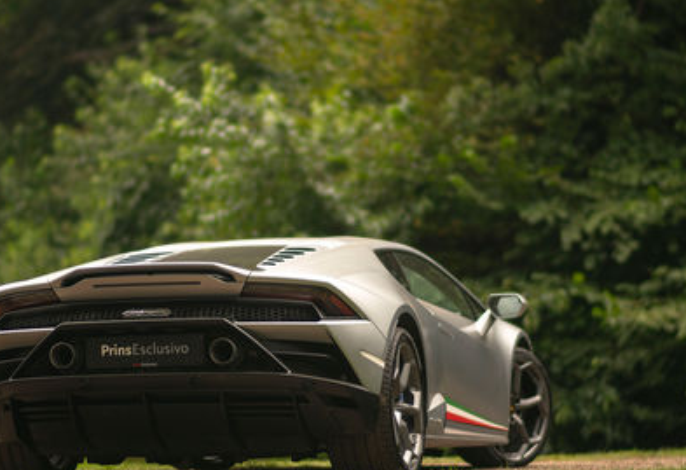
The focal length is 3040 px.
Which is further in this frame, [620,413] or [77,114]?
[77,114]

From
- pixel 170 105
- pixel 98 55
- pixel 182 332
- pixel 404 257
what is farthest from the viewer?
pixel 98 55

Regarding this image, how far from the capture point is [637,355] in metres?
36.2

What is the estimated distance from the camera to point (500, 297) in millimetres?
20582

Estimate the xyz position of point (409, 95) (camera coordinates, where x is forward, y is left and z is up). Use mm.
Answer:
(39371, -858, 1806)

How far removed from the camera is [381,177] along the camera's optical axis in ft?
126

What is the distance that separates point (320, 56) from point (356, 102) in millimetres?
3483

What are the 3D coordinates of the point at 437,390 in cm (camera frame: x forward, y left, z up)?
(1776, -55, -91)

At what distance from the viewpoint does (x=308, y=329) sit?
15.4 meters

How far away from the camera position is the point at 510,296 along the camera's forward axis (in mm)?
20442

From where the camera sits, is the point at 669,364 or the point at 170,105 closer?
the point at 669,364

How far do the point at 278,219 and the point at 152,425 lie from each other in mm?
23212

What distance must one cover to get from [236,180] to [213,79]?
3.18m

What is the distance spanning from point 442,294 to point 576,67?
18.3 m

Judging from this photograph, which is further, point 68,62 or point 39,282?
point 68,62

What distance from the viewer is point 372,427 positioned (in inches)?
616

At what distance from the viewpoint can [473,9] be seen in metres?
40.9

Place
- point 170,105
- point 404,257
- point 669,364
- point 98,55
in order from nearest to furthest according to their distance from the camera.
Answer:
1. point 404,257
2. point 669,364
3. point 170,105
4. point 98,55

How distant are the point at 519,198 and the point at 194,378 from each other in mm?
23470

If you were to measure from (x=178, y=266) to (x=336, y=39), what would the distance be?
3078 cm

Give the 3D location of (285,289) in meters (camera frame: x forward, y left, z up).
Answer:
(15.52, 0.29, -0.28)

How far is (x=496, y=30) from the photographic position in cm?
4115

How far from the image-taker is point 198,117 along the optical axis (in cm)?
4107
